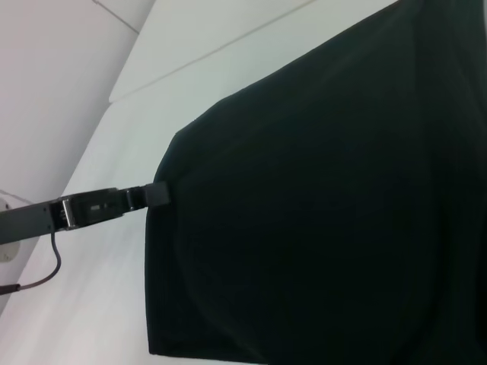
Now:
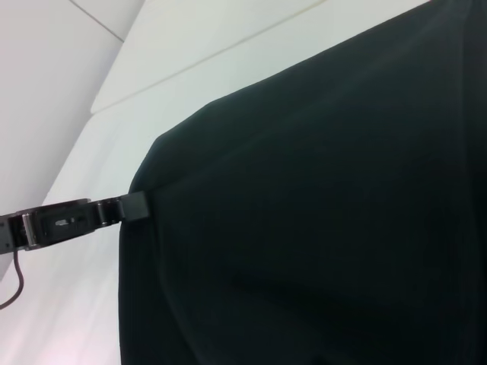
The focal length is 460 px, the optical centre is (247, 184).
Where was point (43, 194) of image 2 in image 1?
[66, 178]
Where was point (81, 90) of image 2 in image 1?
[99, 81]
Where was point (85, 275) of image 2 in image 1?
[105, 250]
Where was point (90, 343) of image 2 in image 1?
[110, 307]
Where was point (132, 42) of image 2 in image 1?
[146, 34]
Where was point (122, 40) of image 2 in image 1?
[137, 32]
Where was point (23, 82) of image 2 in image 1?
[46, 73]
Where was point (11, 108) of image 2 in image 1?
[35, 98]
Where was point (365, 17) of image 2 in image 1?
[354, 14]
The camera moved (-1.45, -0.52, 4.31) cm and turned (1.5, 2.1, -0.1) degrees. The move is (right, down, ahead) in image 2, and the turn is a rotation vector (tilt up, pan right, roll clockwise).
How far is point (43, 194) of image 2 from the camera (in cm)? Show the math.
Same point in image 1: (66, 178)
Lens distortion: small
With the camera's turn undone = (66, 178) rotated by (-1.5, -2.1, 0.1) degrees = (46, 190)
Shift in y = 190 - 194 = -4 px, too small to triangulate
Depth by eye ≈ 82.3 cm
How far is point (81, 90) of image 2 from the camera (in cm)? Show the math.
Same point in image 1: (99, 81)
Lens distortion: small
With the camera's turn undone = (99, 81) rotated by (-1.5, -2.1, 0.1) degrees = (81, 92)
Shift in y = 92 - 90 = 2 px, too small to triangulate
Depth by eye ≈ 87.2 cm
